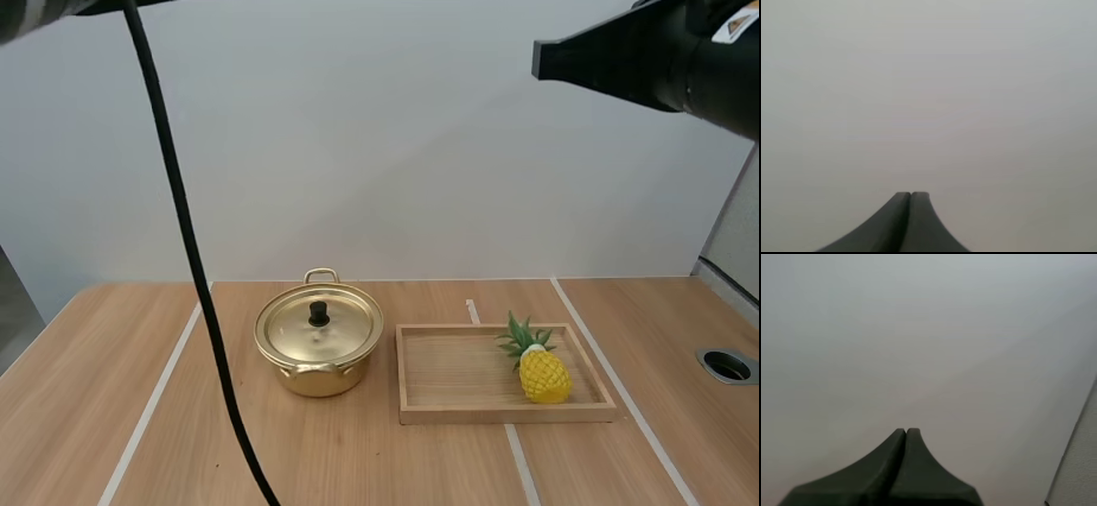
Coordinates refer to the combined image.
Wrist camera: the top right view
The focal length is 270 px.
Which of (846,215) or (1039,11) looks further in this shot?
(846,215)

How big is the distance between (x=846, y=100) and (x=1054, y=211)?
0.373m

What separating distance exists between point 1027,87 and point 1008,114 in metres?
0.047

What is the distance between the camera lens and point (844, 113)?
418mm

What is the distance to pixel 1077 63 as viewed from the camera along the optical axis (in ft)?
1.225

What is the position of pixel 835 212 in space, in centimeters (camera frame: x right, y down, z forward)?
(-15.8, 14.6, 45.4)

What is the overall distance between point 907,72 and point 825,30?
0.432ft

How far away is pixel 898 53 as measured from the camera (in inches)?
15.42

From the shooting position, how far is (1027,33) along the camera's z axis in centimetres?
37.1

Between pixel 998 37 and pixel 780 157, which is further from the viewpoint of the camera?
pixel 780 157

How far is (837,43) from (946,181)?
26.3cm

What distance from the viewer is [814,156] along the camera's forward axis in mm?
437

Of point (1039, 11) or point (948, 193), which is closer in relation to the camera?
point (1039, 11)

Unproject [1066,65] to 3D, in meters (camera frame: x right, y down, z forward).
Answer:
(0.194, -0.086, 0.375)

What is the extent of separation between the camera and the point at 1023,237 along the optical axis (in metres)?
0.438

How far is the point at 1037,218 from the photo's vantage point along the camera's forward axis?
42.9cm

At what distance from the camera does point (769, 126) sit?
432mm
